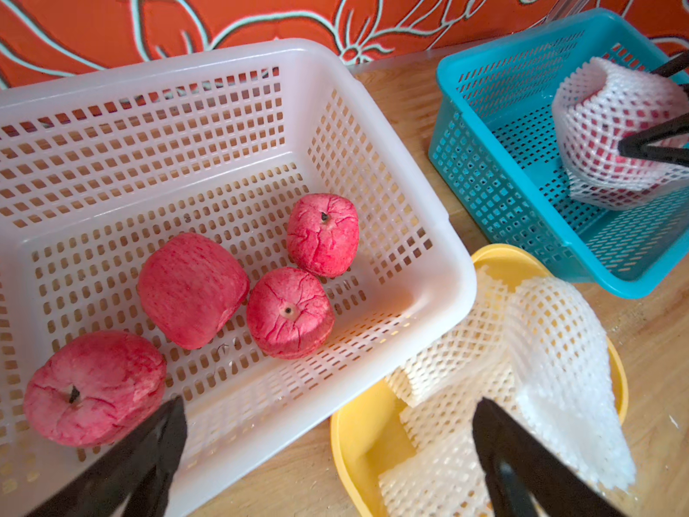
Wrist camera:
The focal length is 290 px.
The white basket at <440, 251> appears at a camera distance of 22.2 cm.
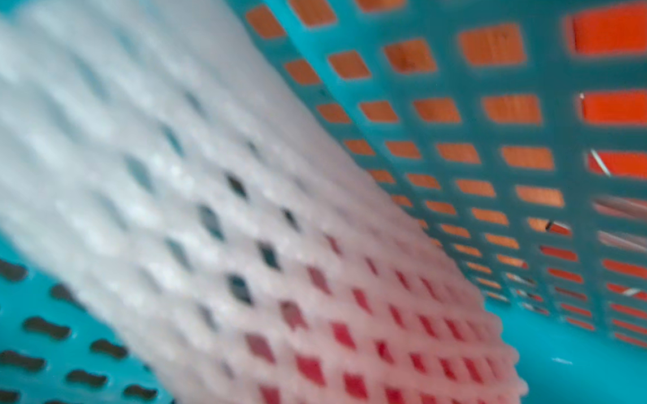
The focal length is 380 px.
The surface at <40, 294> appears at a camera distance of 9.8 cm.
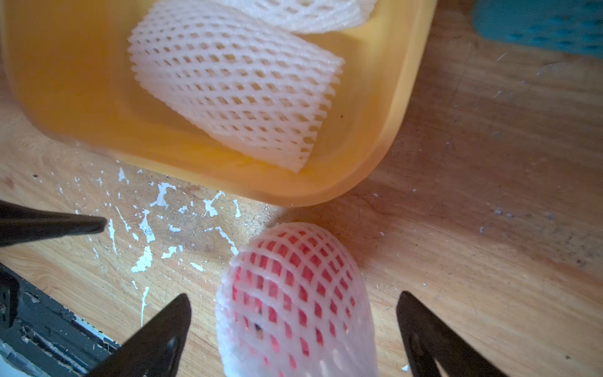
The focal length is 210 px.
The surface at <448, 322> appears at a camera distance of 15.2 cm.
